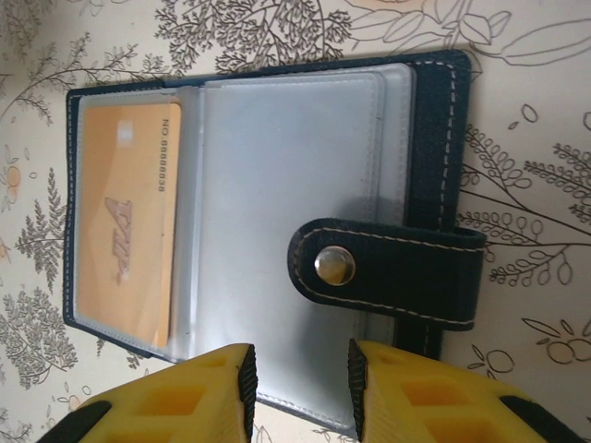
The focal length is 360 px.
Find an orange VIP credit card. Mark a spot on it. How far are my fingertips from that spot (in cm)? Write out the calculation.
Where the fingertips would meet: pixel (302, 358), depth ~ 9.3 cm
Orange VIP credit card: pixel (130, 142), depth ~ 13.4 cm
Forward = object depth - fingertip depth = 13.4 - 9.3 = 4.1 cm
Right of the fingertips ~ -6.4 cm
Down from the fingertips ~ -6.5 cm
Distance = sqrt(forward**2 + right**2 + down**2) = sqrt(4.1**2 + (-6.4)**2 + (-6.5)**2) = 10.0 cm
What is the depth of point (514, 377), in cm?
8.6
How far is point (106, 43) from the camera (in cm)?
15.0
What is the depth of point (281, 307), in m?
0.111
